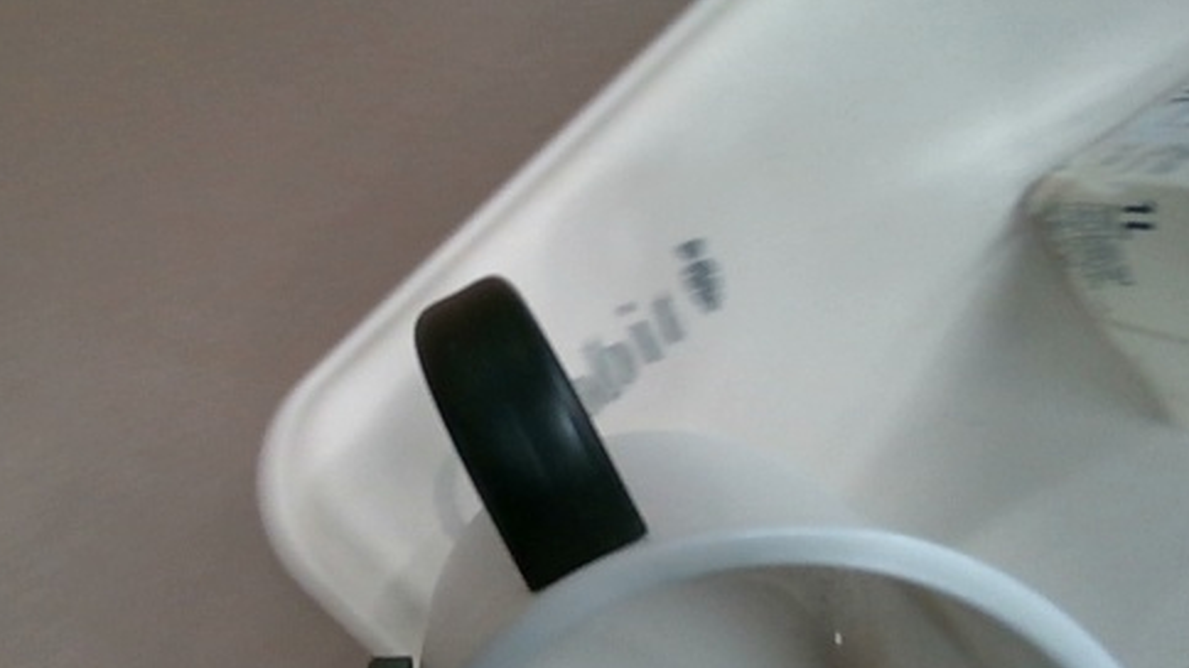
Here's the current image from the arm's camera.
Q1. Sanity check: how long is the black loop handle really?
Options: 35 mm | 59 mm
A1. 35 mm

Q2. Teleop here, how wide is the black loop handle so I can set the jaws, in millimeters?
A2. 15 mm

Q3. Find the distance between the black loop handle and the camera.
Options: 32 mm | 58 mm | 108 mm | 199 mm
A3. 108 mm

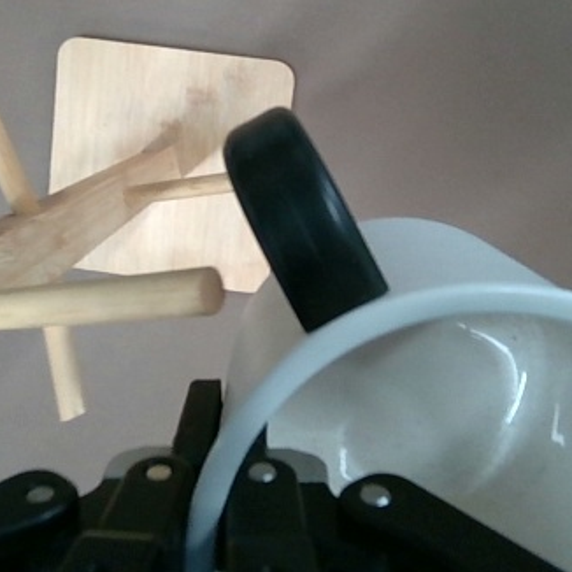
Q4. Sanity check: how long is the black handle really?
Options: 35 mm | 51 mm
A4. 35 mm

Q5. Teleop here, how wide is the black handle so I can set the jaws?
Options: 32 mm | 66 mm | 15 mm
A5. 15 mm

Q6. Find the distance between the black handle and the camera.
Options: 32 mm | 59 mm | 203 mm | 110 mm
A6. 110 mm

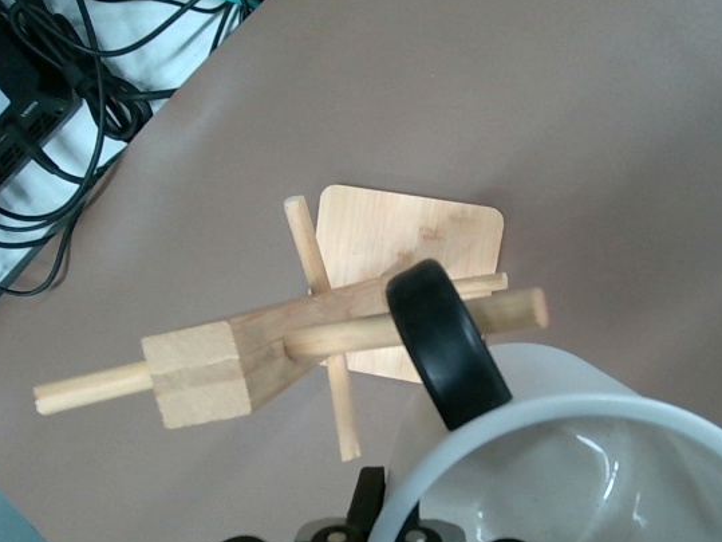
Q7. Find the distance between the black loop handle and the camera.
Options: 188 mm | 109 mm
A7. 109 mm

